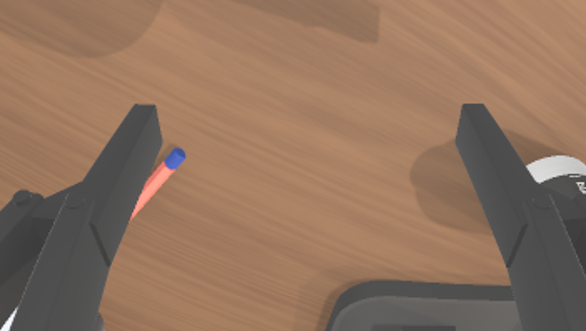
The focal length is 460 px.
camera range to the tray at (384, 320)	0.28 m.
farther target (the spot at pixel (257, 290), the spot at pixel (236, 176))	The spot at pixel (257, 290).
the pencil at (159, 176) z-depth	0.22 m.
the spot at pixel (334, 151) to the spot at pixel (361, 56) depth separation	0.03 m.
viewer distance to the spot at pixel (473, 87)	0.19 m.
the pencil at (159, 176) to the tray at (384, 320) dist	0.17 m.
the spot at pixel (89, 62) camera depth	0.19 m.
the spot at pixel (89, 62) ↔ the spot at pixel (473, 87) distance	0.17 m.
